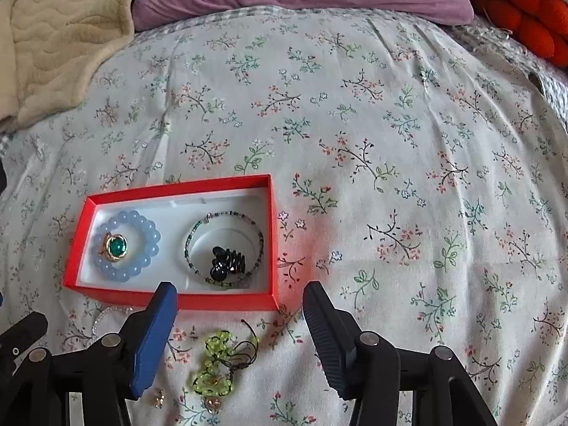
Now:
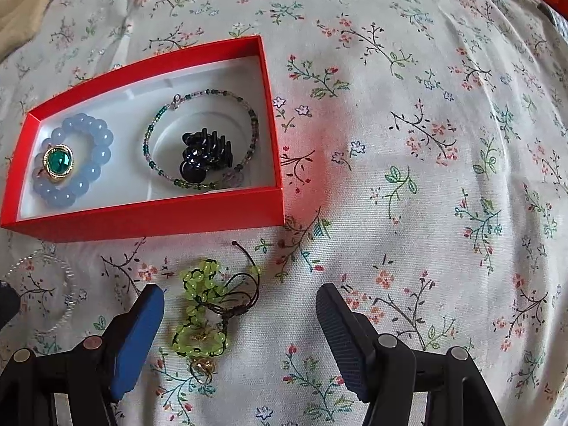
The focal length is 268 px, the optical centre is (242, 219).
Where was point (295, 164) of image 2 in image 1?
[290, 266]
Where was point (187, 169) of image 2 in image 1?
[215, 273]
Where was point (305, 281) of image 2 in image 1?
[289, 349]
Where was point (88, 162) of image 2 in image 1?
[141, 252]
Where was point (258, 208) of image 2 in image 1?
[259, 302]
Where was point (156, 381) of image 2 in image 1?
[177, 411]
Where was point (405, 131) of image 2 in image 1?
[377, 239]
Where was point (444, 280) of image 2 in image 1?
hidden
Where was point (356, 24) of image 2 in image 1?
[351, 142]
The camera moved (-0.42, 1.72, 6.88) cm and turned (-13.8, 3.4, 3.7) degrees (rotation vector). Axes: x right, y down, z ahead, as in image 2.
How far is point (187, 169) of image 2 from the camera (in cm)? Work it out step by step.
In image 1: (215, 273)
Lens distortion: small
Corrected for the turn = (215, 273) rotated by (13.8, -3.4, -3.7) degrees = (201, 210)
Shift in y = 210 - 169 = 41 px
Pixels from centre = 210 - 219 = -9 px
Depth = (focal length * move down - pixels from centre * move ahead) / shift = (268 * 1.72 - (-9) * 6.88) / 41 = (460.96 - (-61.92)) / 41 = 522.88 / 41 = 12.8 cm
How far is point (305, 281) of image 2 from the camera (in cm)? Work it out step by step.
In image 1: (289, 349)
Lens distortion: too large to triangulate
Depth: about 13.8 cm
